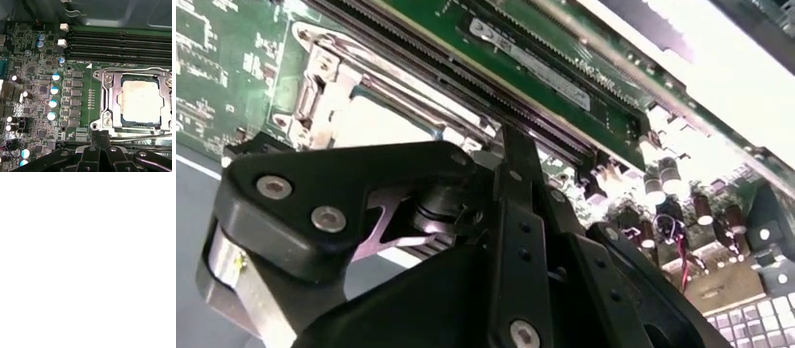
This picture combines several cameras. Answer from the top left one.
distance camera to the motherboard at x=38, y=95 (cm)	18.7
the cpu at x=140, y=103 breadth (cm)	4.9
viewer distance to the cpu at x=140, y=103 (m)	0.180
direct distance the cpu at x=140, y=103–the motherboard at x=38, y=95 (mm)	111
